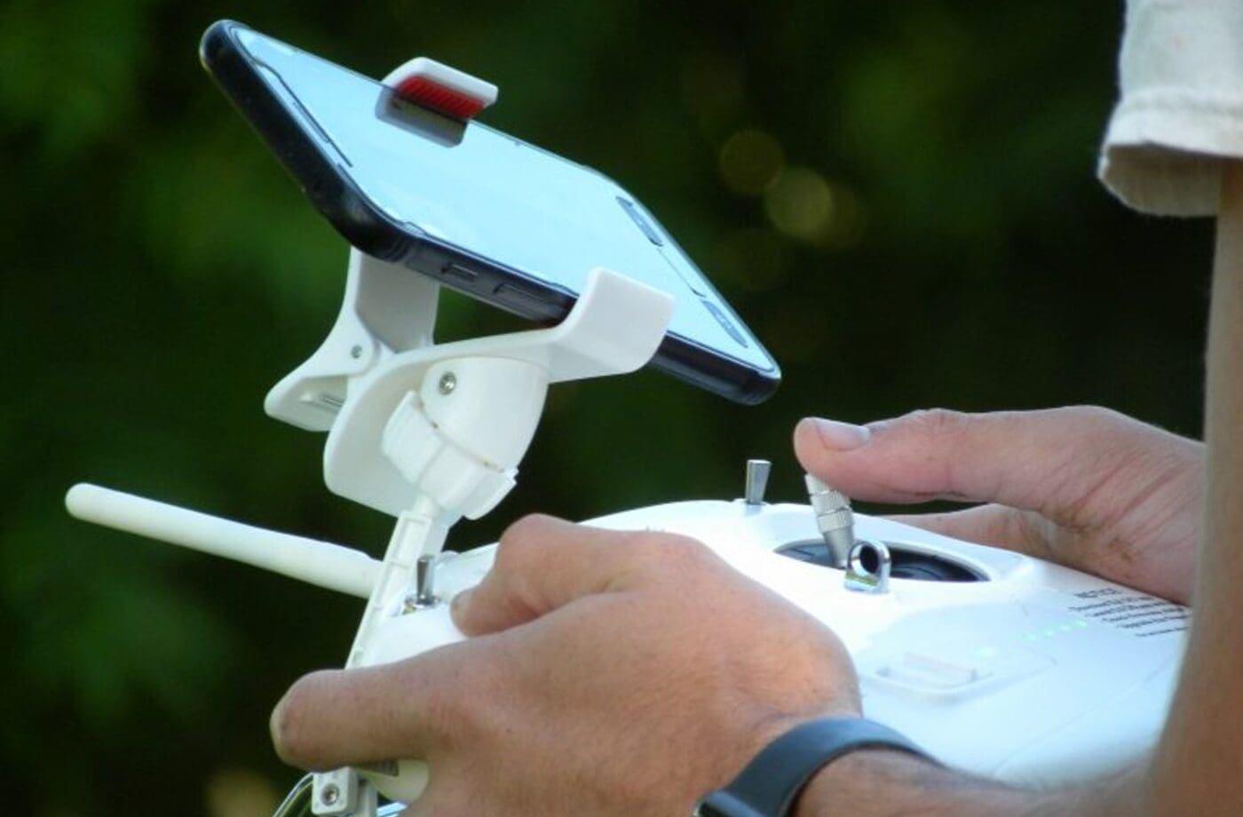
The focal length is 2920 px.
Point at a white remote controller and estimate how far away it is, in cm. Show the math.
Location: (849, 572)
Opposite edges: (83, 485), (1171, 694)
Size in the image = √((1171 − 83)² + (694 − 485)²) = 1108 px
Real size ≈ 23.8 cm
Depth = focal length × real size / size in the image = 2920 × 23.8 / 1108 = 62.7 cm
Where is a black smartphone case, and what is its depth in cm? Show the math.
Location: (429, 249)
Opposite edges: (201, 55), (752, 403)
Size in the image = √((752 − 201)² + (403 − 55)²) = 652 px
Real size ≈ 13.5 cm
Depth = focal length × real size / size in the image = 2920 × 13.5 / 652 = 60.5 cm
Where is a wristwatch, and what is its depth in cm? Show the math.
Location: (798, 765)
Opposite edges: (696, 814), (882, 725)
Size in the image = √((882 − 696)² + (814 − 725)²) = 206 px
Real size ≈ 3.9 cm
Depth = focal length × real size / size in the image = 2920 × 3.9 / 206 = 55.3 cm
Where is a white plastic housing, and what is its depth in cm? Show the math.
Location: (932, 645)
Opposite edges: (441, 570), (1175, 682)
Size in the image = √((1175 − 441)² + (682 − 570)²) = 742 px
Real size ≈ 15.1 cm
Depth = focal length × real size / size in the image = 2920 × 15.1 / 742 = 59.4 cm
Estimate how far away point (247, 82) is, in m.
0.63
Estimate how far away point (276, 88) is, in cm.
62.4
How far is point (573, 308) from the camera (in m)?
0.61
